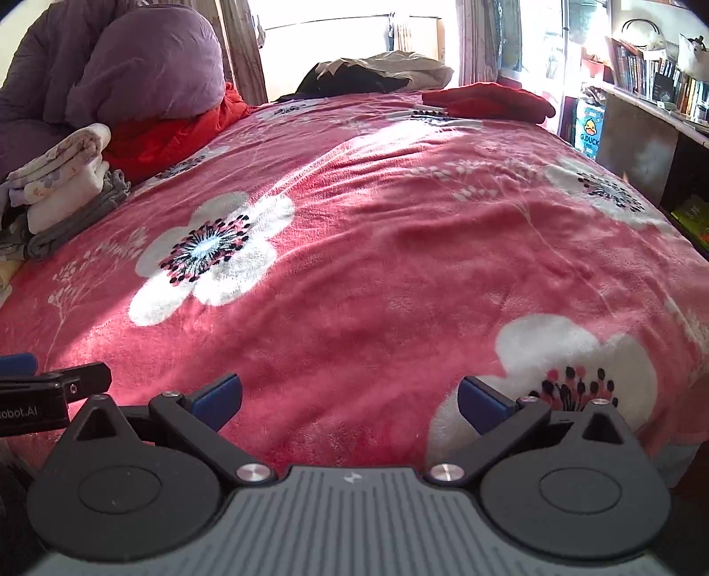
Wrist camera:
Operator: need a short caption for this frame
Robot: A robot gripper faces a sunlit bed with a flowery cover.
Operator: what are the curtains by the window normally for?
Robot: They block light and give privacy.
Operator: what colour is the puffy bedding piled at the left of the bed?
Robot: dark purple
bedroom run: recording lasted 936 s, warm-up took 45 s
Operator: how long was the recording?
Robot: 936 s
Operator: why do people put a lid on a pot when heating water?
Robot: It traps heat, so the water boils sooner.
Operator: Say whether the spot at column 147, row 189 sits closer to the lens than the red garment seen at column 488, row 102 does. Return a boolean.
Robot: true
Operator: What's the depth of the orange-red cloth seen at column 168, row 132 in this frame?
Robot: approx. 637mm
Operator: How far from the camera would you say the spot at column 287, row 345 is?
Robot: approx. 254mm
